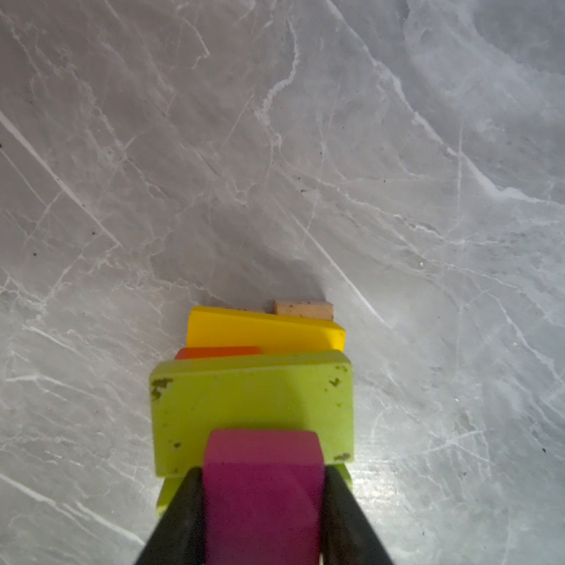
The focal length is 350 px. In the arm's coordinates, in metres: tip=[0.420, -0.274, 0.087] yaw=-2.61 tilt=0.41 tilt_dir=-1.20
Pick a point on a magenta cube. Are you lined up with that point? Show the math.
Magenta cube: at (261, 502)
Spot straight below the gripper: (260, 489)
Gap right in the image ≈ -0.001 m
Gap up in the image ≈ 0.003 m
Image right, in the arm's axes = (cos(yaw), sin(yaw)) = (cos(-2.61), sin(-2.61)) = (-0.862, -0.507)
Image up, in the arm's axes = (-sin(yaw), cos(yaw)) = (0.507, -0.862)
Move = gap right × image right + gap up × image up = -0.001 × (-0.862, -0.507) + 0.003 × (0.507, -0.862) = (0.002, -0.002) m
New position = tip + move = (0.420, -0.274) + (0.002, -0.002) = (0.422, -0.276) m
Length of the move = √(0.002² + (-0.002)²) = 0.003 m
Lined up (within 0.02 m)? 0.003 < 0.02, so yes
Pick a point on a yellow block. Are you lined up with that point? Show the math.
Yellow block: at (263, 332)
Spot straight below the gripper: (260, 489)
Gap right in the image ≈ 0.004 m
Gap up in the image ≈ 0.032 m
Image right, in the arm's axes = (cos(yaw), sin(yaw)) = (cos(-2.61), sin(-2.61)) = (-0.862, -0.507)
Image up, in the arm's axes = (-sin(yaw), cos(yaw)) = (0.507, -0.862)
Move = gap right × image right + gap up × image up = 0.004 × (-0.862, -0.507) + 0.032 × (0.507, -0.862) = (0.013, -0.030) m
New position = tip + move = (0.420, -0.274) + (0.013, -0.030) = (0.433, -0.304) m
Length of the move = √(0.013² + (-0.030)²) = 0.033 m
Lined up (within 0.02 m)? 0.033 ≥ 0.02, so no
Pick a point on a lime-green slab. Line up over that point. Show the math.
Lime-green slab: at (251, 397)
Spot straight below the gripper: (260, 489)
Gap right in the image ≈ -0.001 m
Gap up in the image ≈ 0.019 m
Image right, in the arm's axes = (cos(yaw), sin(yaw)) = (cos(-2.61), sin(-2.61)) = (-0.862, -0.507)
Image up, in the arm's axes = (-sin(yaw), cos(yaw)) = (0.507, -0.862)
Move = gap right × image right + gap up × image up = -0.001 × (-0.862, -0.507) + 0.019 × (0.507, -0.862) = (0.010, -0.016) m
New position = tip + move = (0.420, -0.274) + (0.010, -0.016) = (0.430, -0.290) m
Length of the move = √(0.010² + (-0.016)²) = 0.019 m
Lined up before moving (within 0.02 m)? 0.019 < 0.02, so yes
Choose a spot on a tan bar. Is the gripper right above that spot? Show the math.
Tan bar: at (303, 309)
Spot straight below the gripper: (260, 489)
Gap right in the image ≈ 0.023 m
Gap up in the image ≈ 0.039 m
Image right, in the arm's axes = (cos(yaw), sin(yaw)) = (cos(-2.61), sin(-2.61)) = (-0.862, -0.507)
Image up, in the arm's axes = (-sin(yaw), cos(yaw)) = (0.507, -0.862)
Move = gap right × image right + gap up × image up = 0.023 × (-0.862, -0.507) + 0.039 × (0.507, -0.862) = (0.000, -0.045) m
New position = tip + move = (0.420, -0.274) + (0.000, -0.045) = (0.420, -0.319) m
Length of the move = √(0.000² + (-0.045)²) = 0.045 m
Lined up (within 0.02 m)? 0.045 ≥ 0.02, so no
